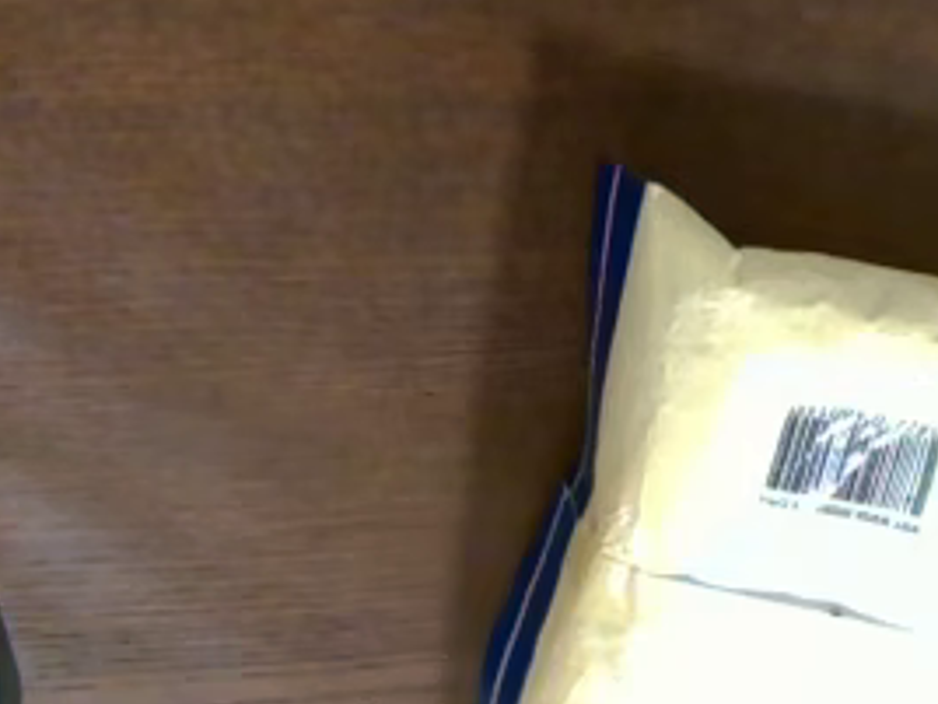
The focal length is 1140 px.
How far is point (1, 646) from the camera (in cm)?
9.5
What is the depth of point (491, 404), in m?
0.206
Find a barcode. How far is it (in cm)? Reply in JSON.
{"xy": [852, 457], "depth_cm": 17.3}
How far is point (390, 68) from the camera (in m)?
0.186
